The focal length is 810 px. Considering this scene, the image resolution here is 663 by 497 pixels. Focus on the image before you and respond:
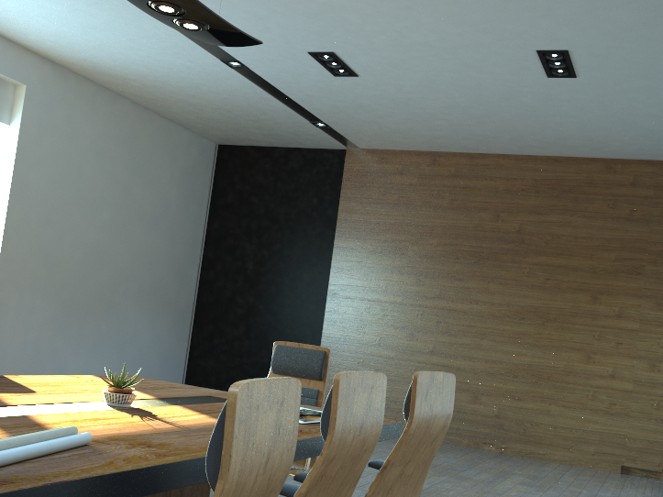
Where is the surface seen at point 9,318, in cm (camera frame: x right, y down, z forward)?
(-340, 75, 870)

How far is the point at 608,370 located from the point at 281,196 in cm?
502

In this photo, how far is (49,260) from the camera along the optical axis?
917 cm

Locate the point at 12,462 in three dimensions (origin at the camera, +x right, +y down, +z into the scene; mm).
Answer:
(-799, 537, 2045)

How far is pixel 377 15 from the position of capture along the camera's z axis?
6432mm

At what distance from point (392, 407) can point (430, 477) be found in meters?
3.01

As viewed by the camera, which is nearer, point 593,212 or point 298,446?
point 298,446

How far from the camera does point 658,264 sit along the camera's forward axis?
9.37 m

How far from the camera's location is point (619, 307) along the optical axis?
948 centimetres

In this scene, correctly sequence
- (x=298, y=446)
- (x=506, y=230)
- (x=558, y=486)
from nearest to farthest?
1. (x=298, y=446)
2. (x=558, y=486)
3. (x=506, y=230)

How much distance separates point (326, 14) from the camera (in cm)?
656

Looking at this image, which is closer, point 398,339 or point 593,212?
point 593,212

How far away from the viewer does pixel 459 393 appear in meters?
10.1

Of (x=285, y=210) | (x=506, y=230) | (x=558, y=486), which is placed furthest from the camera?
(x=285, y=210)

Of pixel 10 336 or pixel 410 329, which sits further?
pixel 410 329

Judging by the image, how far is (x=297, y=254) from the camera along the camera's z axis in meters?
11.3

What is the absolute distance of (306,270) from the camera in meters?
11.2

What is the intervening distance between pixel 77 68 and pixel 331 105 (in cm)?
281

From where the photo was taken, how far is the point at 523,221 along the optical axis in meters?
10.1

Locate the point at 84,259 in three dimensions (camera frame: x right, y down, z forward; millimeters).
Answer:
(-2906, 140, 9698)

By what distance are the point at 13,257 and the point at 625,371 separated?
695 cm

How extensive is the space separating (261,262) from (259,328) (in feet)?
3.07

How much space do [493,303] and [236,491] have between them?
8.86m
